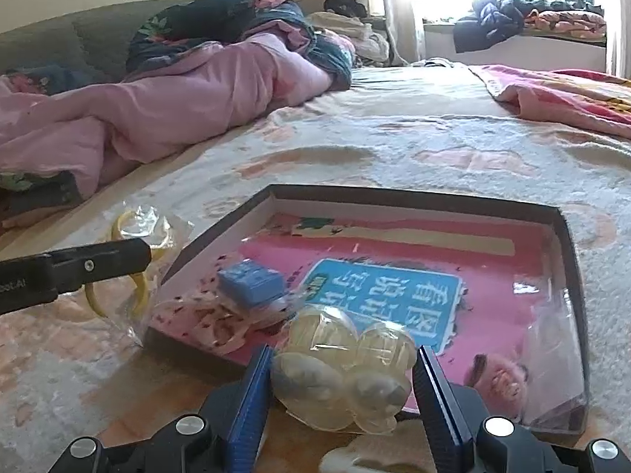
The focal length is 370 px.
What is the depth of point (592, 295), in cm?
24.6
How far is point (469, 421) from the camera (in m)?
0.081
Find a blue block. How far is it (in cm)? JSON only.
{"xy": [251, 284], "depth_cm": 23.5}
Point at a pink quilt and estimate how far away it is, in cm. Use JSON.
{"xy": [567, 107], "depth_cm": 58.9}
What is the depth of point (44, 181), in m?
0.572
